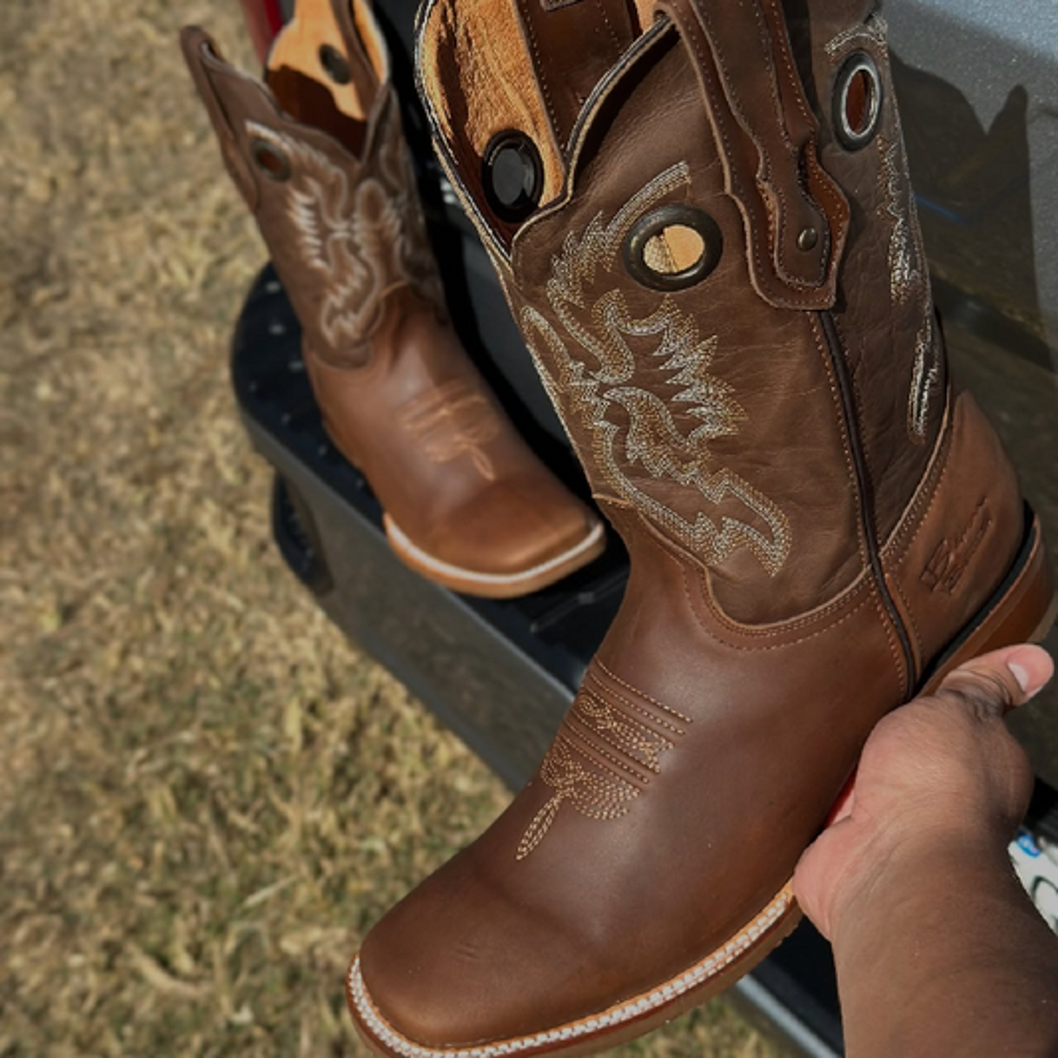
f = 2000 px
Measured along its longest side, the boot vamp at (640,818) is about 231 mm.
Measured along its longest side, the metal grommet at (858,102) is about 31 mm.
Measured along its longest side, the boot sole at (781,918) is about 302 mm.
The width across the boot vamp at (640,818) works out to 97 mm.
